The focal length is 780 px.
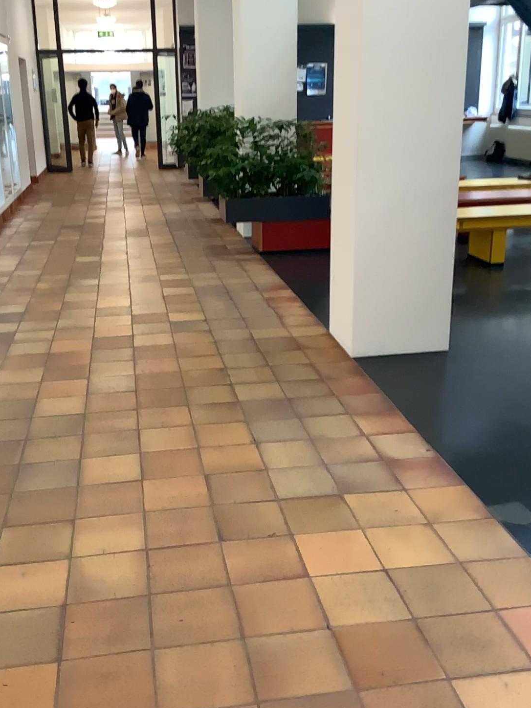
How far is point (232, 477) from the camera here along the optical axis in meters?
3.15

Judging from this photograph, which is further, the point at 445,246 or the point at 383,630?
the point at 445,246

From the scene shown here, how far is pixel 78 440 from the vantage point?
3.46 metres

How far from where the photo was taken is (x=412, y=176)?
427cm

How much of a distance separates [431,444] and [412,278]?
129 centimetres

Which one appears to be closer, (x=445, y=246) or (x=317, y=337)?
(x=445, y=246)

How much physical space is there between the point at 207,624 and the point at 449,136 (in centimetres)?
303

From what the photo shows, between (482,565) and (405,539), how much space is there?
268 millimetres

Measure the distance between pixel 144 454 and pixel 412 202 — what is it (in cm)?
209

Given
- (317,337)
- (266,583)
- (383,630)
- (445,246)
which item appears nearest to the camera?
(383,630)

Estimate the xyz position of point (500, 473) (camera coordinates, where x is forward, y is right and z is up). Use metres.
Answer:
(3.18, 0.94, -0.48)

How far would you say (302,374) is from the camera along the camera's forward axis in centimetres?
427

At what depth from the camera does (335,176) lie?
14.0ft

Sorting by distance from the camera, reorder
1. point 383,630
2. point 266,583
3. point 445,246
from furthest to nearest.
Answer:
point 445,246
point 266,583
point 383,630

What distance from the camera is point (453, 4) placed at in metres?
4.01

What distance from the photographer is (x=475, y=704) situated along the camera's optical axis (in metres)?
2.00

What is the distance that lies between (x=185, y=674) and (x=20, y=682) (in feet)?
1.42

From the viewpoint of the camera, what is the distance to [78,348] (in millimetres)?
4647

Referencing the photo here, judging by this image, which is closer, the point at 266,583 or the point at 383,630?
the point at 383,630

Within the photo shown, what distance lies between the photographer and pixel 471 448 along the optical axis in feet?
11.2

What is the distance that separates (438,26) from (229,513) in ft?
9.07

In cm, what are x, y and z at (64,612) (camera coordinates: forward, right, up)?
(234, -60, -77)

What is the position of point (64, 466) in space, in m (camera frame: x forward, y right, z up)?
(3.23, -0.84, -0.47)
